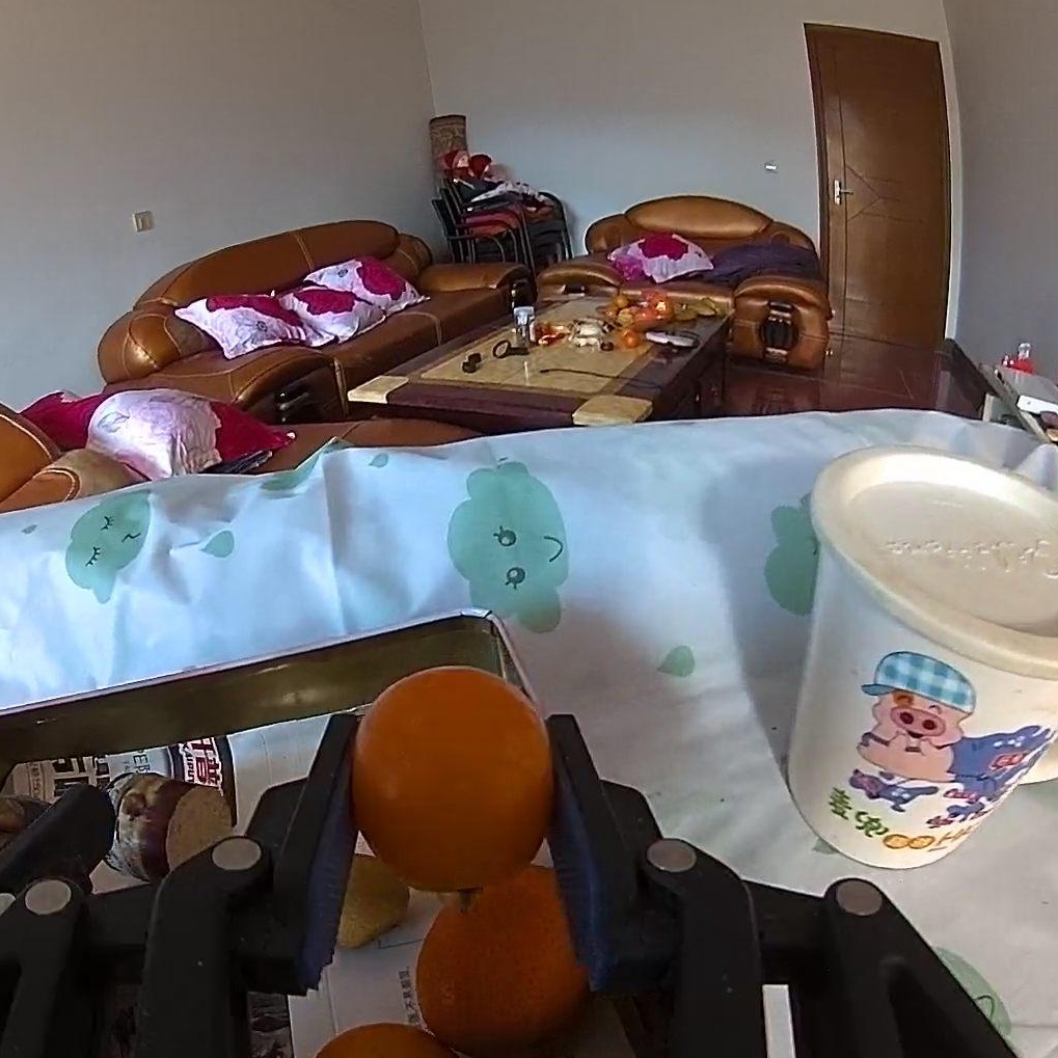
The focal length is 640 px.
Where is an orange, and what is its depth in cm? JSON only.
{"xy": [453, 769], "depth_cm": 9.5}
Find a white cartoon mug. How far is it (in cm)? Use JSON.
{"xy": [978, 620], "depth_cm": 9.3}
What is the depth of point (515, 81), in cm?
336.4
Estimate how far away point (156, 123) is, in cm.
216.3
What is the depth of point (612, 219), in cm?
336.5
